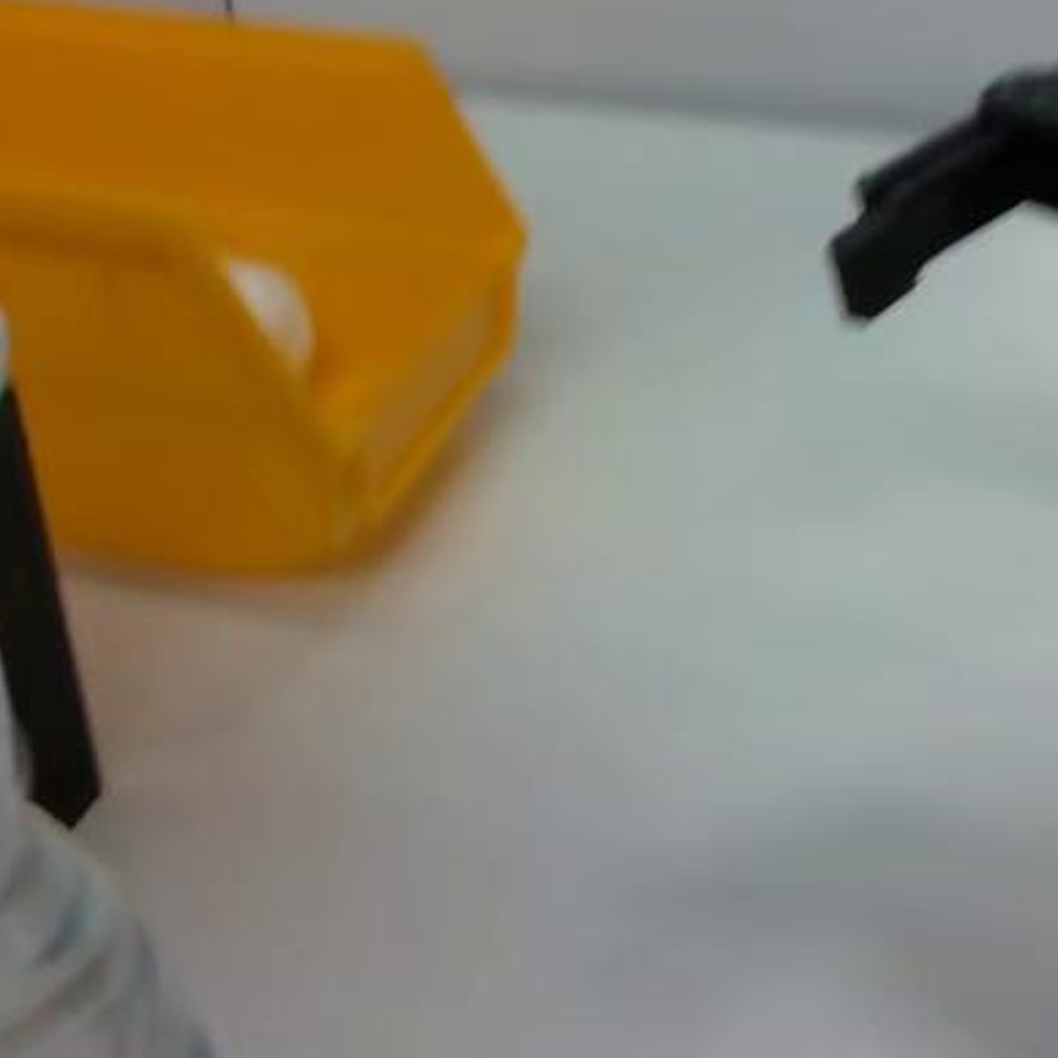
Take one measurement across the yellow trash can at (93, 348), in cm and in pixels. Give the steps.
Actual size ≈ 16.4 cm
Edge pixels: (72, 540), (130, 14)
Size in pixels = sqrt((130 - 72)^2 + (540 - 14)^2) = 529 px
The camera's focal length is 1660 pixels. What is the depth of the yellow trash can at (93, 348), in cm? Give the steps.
Distance from the camera = focal length * actual size / size in pixels = 1660 * 16.4 / 529 = 51.5 cm
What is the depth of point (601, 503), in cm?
49.2
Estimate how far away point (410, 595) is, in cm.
45.2
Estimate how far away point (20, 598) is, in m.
0.340
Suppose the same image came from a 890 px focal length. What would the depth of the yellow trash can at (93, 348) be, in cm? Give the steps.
Distance from the camera = focal length * actual size / size in pixels = 890 * 16.4 / 529 = 27.6 cm
